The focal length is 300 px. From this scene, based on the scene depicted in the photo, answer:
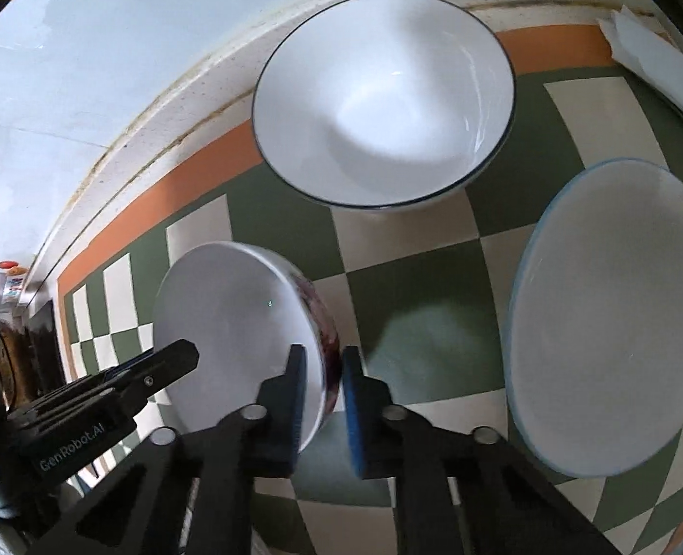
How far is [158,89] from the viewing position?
0.164 m

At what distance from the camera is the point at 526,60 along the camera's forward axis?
12.1 cm

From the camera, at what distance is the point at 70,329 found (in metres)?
0.345

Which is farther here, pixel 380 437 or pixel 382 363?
pixel 382 363

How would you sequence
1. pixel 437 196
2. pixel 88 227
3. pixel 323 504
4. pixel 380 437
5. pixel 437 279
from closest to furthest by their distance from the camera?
pixel 380 437 < pixel 437 196 < pixel 437 279 < pixel 323 504 < pixel 88 227

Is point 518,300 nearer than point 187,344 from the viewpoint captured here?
Yes

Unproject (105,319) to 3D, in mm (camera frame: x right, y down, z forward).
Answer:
(-282, 51, 278)

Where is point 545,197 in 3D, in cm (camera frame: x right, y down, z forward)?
(10.6, -4.1, 12.6)

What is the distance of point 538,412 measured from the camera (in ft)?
0.253

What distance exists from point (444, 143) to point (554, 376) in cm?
12.3

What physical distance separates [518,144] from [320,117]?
4.25 inches

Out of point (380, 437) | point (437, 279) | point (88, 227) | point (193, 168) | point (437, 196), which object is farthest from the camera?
point (88, 227)

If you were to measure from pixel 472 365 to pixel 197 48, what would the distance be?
260 millimetres

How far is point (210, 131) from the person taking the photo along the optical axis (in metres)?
0.204

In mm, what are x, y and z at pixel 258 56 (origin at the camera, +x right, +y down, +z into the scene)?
(-54, -151, 159)

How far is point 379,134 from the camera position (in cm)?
15.5

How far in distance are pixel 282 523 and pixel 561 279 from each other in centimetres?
26.9

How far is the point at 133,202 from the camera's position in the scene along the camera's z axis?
0.247 metres

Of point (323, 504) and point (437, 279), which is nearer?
point (437, 279)

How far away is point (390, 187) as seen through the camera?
0.154 m

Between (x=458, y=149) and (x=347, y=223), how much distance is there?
7.3 cm

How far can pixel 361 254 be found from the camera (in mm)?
163

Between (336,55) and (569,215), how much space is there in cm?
12.9
